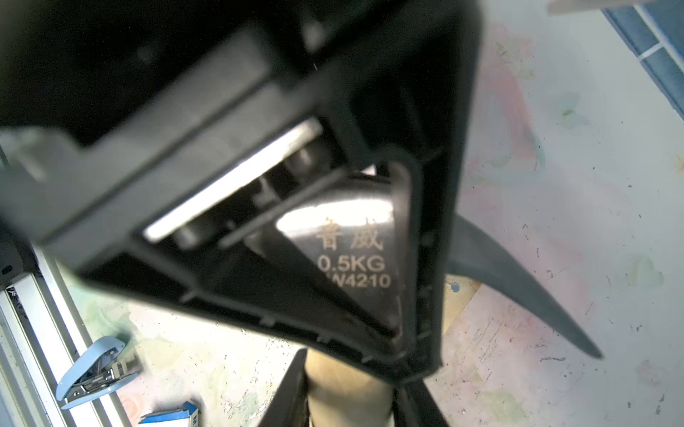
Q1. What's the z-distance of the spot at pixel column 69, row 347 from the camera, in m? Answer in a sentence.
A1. From where the picture was taken, the spot at pixel column 69, row 347 is about 0.254 meters away.

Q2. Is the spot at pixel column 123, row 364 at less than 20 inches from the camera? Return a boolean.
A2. True

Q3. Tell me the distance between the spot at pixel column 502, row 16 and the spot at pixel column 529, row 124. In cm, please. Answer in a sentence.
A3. The segment joining the spot at pixel column 502, row 16 and the spot at pixel column 529, row 124 has a length of 14.1 centimeters.

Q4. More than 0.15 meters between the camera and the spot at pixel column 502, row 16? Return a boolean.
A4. True

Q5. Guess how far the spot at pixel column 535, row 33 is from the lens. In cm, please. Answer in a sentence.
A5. In this image, the depth of the spot at pixel column 535, row 33 is roughly 31.3 centimeters.

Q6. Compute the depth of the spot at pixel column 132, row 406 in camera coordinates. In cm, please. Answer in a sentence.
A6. The estimated depth of the spot at pixel column 132, row 406 from the camera is 24.8 centimeters.

